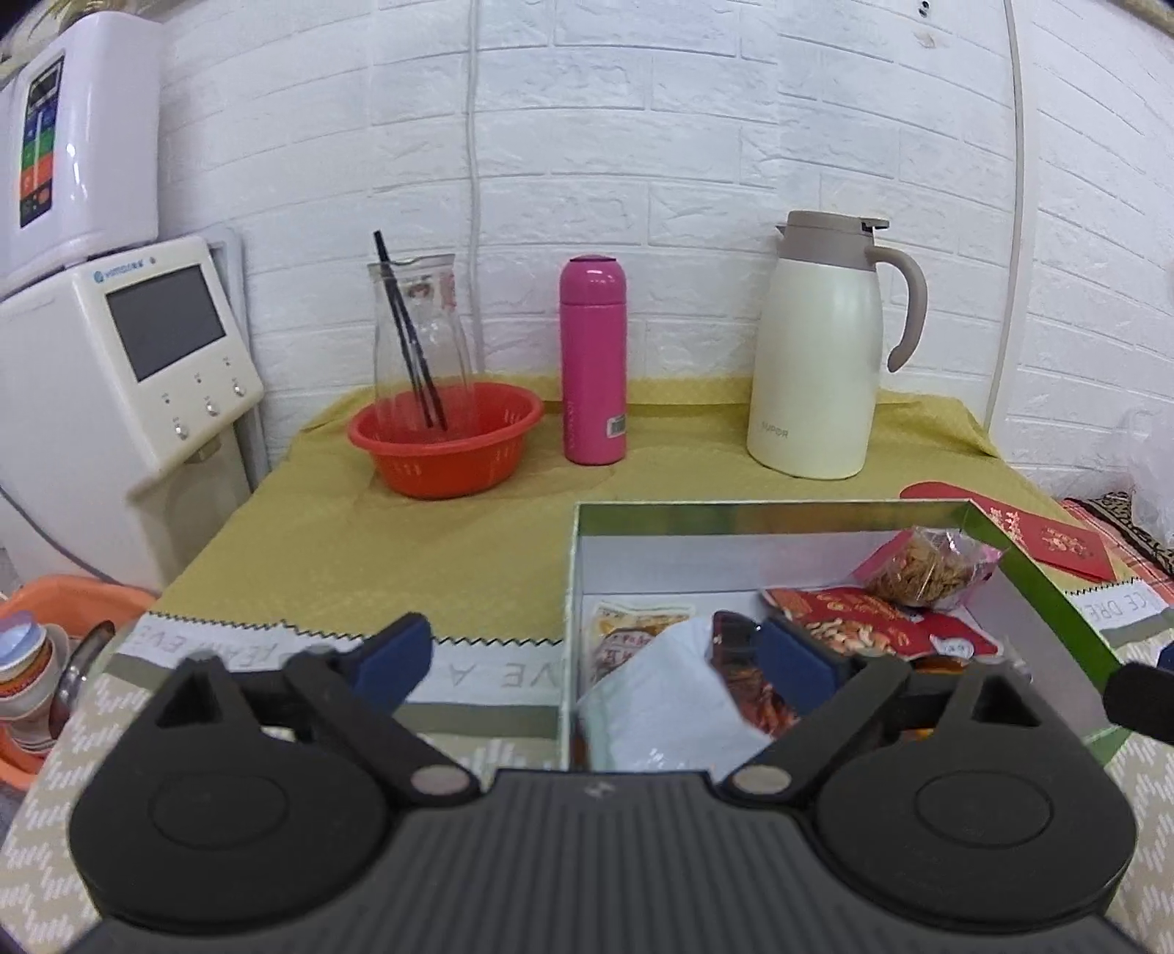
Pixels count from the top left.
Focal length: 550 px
Input: If every pixel's x is replaced by the image width minus x, which side of the pink bottle at (593, 289) does the cream thermos jug land on, right or left?
Output: Left
Input: Making a two-panel strip of the cream thermos jug and the pink bottle at (593, 289) arranged as they are in the photo, which panel goes on the left, the cream thermos jug or the pink bottle at (593, 289)?
Output: The pink bottle
